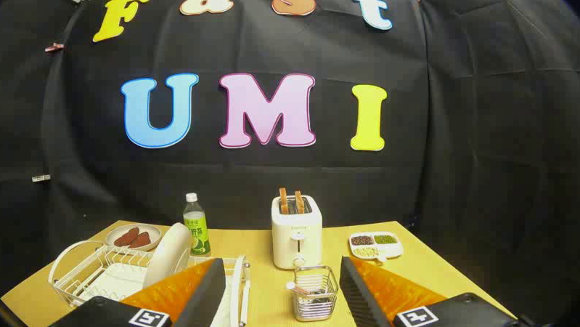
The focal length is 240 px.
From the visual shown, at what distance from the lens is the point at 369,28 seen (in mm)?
859

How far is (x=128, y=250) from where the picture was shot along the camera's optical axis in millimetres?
437

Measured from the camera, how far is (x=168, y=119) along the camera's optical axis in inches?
30.49

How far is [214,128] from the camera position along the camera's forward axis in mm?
810

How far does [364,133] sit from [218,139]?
0.561 metres

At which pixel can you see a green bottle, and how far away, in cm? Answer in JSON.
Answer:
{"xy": [196, 225], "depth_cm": 56.5}

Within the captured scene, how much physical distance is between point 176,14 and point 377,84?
0.926 m

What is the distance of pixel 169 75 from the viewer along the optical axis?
75.4 centimetres

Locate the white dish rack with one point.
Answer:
(81, 262)

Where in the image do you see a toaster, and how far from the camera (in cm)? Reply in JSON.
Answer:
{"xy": [296, 231], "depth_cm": 52.2}

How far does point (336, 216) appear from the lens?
0.936 metres

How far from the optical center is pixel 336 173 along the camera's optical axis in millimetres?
910

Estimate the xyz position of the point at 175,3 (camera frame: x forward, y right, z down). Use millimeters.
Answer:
(710, -494, -795)

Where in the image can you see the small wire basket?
(316,293)

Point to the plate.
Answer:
(168, 255)

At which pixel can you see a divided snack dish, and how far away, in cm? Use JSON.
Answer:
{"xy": [374, 245], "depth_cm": 63.3}

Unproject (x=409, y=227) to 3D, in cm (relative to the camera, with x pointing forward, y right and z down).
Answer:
(101.9, 58.5, 35.8)

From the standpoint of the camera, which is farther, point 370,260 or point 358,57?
point 358,57

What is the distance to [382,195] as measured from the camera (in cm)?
96.0

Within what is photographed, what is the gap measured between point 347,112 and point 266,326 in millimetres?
835

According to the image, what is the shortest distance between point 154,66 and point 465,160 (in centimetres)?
132.2

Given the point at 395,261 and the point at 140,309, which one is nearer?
the point at 140,309

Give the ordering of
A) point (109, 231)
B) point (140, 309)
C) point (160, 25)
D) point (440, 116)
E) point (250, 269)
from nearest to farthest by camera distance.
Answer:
point (140, 309) < point (250, 269) < point (109, 231) < point (160, 25) < point (440, 116)
